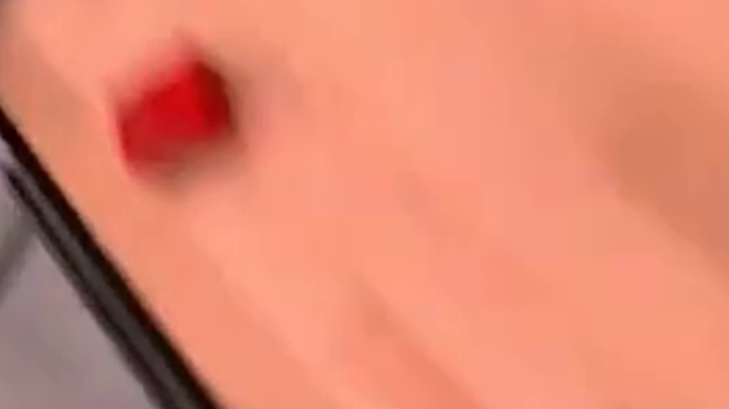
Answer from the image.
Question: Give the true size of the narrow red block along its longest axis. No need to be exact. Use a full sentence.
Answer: Measured end to end, the narrow red block is approximately 6 centimetres.

